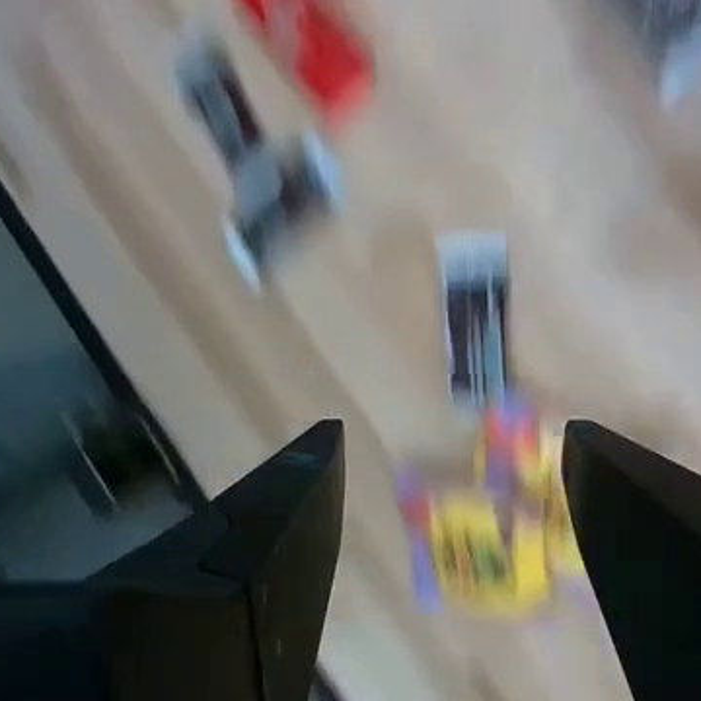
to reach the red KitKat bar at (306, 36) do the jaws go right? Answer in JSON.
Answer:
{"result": false}
